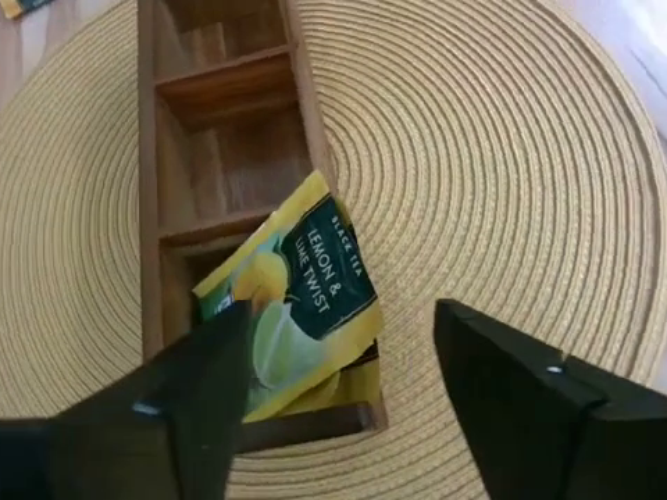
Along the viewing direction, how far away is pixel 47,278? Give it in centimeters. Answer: 22.5 cm
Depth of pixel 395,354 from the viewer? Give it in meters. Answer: 0.192 m
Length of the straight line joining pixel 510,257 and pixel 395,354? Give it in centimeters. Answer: 6.7 cm
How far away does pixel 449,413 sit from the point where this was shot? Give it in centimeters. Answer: 18.2 cm
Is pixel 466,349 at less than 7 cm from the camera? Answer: no
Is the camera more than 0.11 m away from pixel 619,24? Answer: yes
